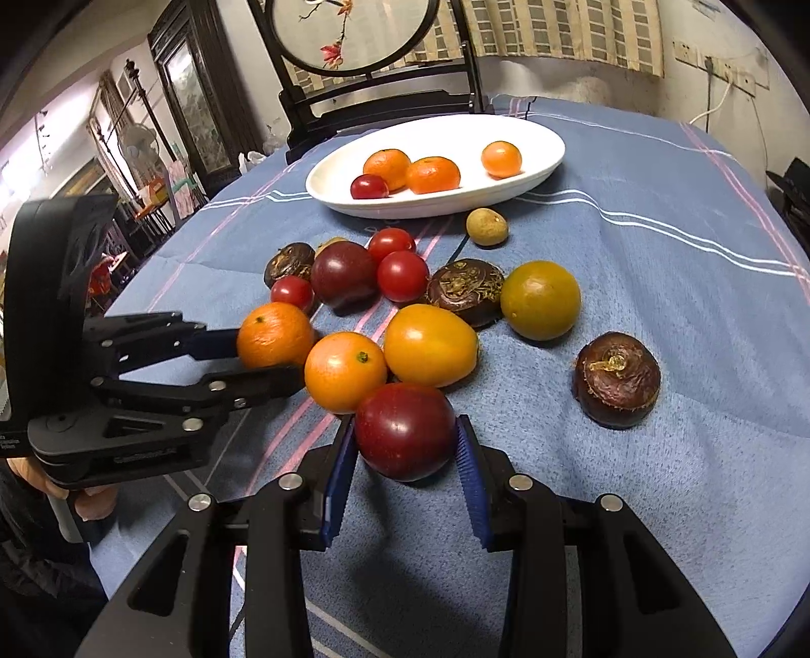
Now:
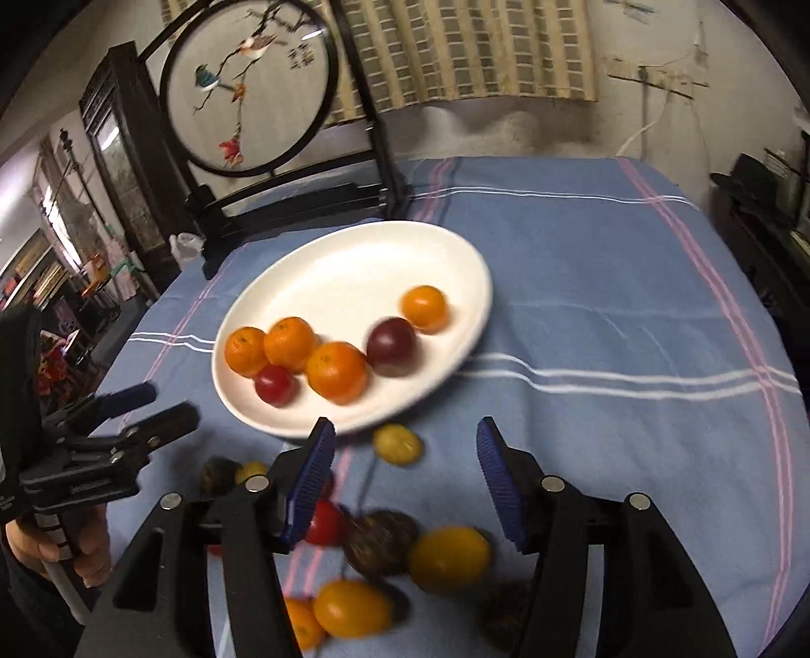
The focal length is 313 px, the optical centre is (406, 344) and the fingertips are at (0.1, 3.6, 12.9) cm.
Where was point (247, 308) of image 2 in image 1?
[338, 160]
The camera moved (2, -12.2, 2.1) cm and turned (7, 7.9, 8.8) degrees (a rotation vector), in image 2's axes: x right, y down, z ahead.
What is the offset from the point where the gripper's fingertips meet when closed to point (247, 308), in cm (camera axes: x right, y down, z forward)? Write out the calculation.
Same point in image 1: (338, 160)
Lens distortion: too large to triangulate
Depth ≈ 30.5 cm
Right of the camera ≈ -17.2 cm
Down from the camera ≈ -3.9 cm
Offset = (right, down, depth) − fingertips = (-17.2, -3.9, 30.5) − (0.1, 3.6, 12.9) = (-17.3, -7.5, 17.6) cm
Would closing now pinch that exact spot? no
